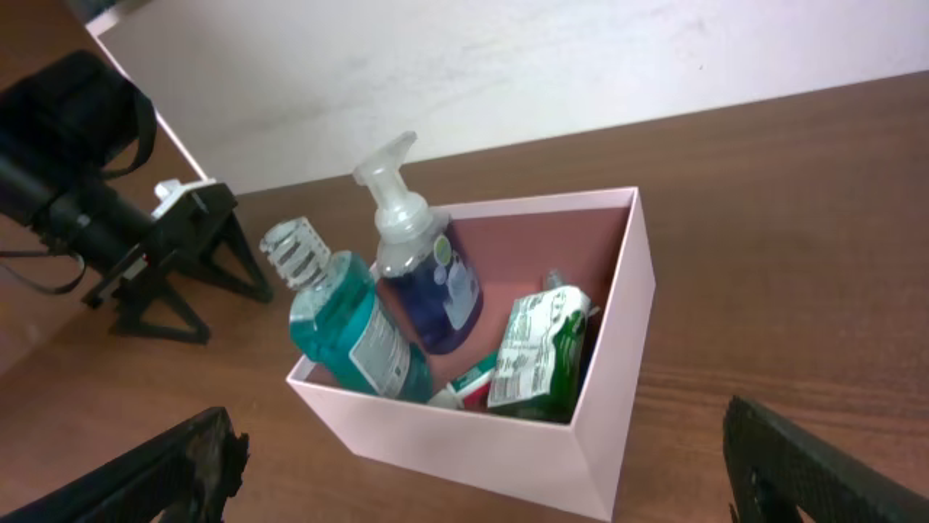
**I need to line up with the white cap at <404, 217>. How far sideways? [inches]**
Left: 1.7 in.

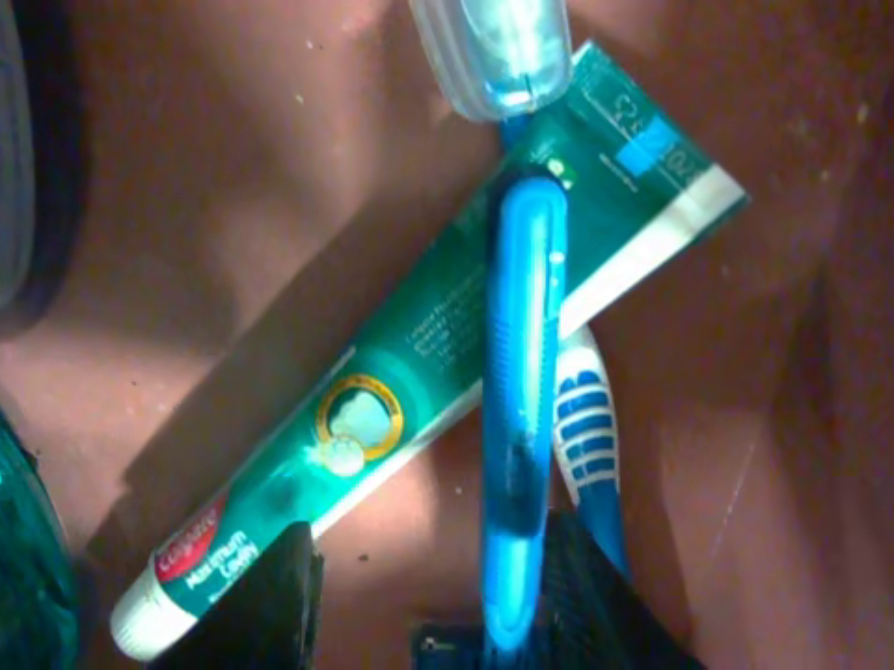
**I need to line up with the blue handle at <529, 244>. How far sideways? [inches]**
Right: 0.7 in.

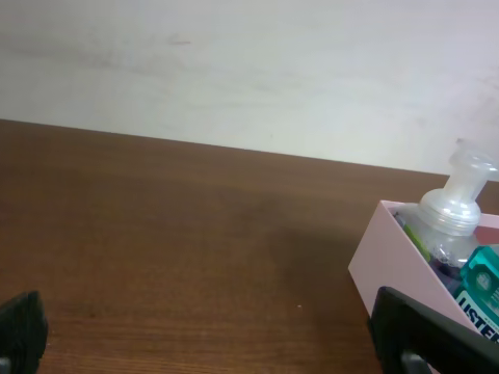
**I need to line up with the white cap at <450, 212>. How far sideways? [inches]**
Right: 7.4 in.

